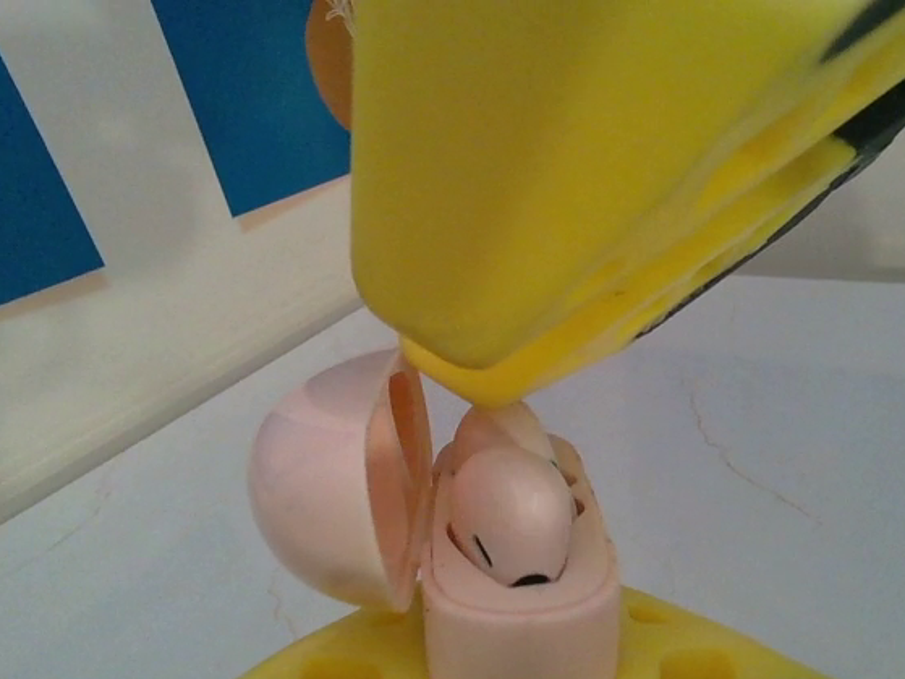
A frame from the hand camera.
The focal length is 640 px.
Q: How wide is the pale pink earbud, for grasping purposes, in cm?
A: 1.2 centimetres.
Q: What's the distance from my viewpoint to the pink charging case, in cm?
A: 5.6 centimetres.
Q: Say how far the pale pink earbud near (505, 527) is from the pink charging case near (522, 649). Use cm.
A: 1.1 centimetres.
